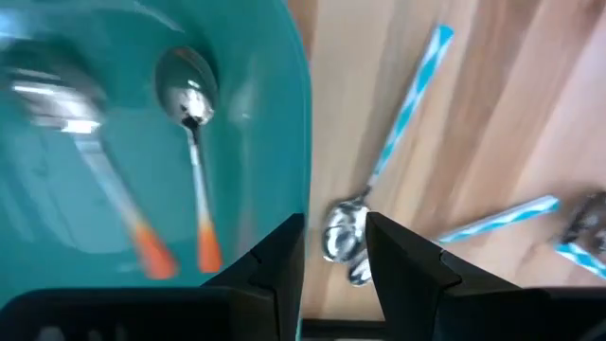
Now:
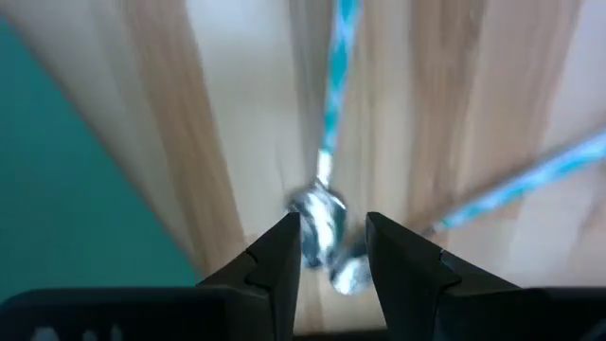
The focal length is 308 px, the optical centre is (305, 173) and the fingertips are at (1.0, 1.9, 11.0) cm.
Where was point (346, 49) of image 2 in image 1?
[412, 108]
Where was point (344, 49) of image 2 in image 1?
[411, 108]
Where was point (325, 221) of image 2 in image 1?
[352, 225]
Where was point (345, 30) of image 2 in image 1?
[415, 97]
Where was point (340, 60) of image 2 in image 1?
[406, 115]
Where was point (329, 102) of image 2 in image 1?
[389, 140]
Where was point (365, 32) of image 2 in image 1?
[423, 102]
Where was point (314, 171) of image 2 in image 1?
[359, 187]
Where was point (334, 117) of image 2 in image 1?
[389, 151]
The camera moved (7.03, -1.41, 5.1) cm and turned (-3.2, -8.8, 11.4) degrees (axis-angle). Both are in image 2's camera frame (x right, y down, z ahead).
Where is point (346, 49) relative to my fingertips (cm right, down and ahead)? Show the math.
Same point in image 1: (412, 108)
Lens distortion: small
With the camera's turn undone = (412, 108) rotated by (3.2, 8.8, -11.4) degrees = (452, 58)
Shift in x = 452 - 346 = 106 px
Pixels from centre = 452 - 305 = 147 px
Depth = (focal length * move right - pixels from centre * move ahead) / shift = (308 * 7.03 - 147 * 5.1) / 106 = (2165.24 - 749.7) / 106 = 1415.54 / 106 = 13.4 cm
Right of the camera = (x - centre x) * depth / focal length = (346 - 305) * 13.4 / 308 = 1.8 cm
Down from the camera = (y - centre y) * depth / focal length = (49 - 173) * 13.4 / 308 = -5.4 cm
From the fingertips = (right, down, depth) - fingertips = (1.8, -5.4, 13.4) - (1.0, 1.9, 11.0) = (0.8, -7.3, 2.4) cm
If I closed now, would that point be between the fingertips? no
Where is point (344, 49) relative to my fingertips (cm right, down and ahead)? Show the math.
Same point in image 1: (411, 108)
Lens distortion: small
With the camera's turn undone = (411, 108) rotated by (3.2, 8.8, -11.4) degrees = (451, 59)
Shift in x = 451 - 344 = 107 px
Pixels from centre = 451 - 305 = 146 px
Depth = (focal length * move right - pixels from centre * move ahead) / shift = (308 * 7.03 - 146 * 5.1) / 107 = (2165.24 - 744.6) / 107 = 1420.64 / 107 = 13.3 cm
Right of the camera = (x - centre x) * depth / focal length = (344 - 305) * 13.3 / 308 = 1.7 cm
Down from the camera = (y - centre y) * depth / focal length = (49 - 173) * 13.3 / 308 = -5.4 cm
From the fingertips = (right, down, depth) - fingertips = (1.7, -5.4, 13.3) - (1.0, 1.9, 11.0) = (0.7, -7.3, 2.3) cm
If I closed now, would that point be between the fingertips? no
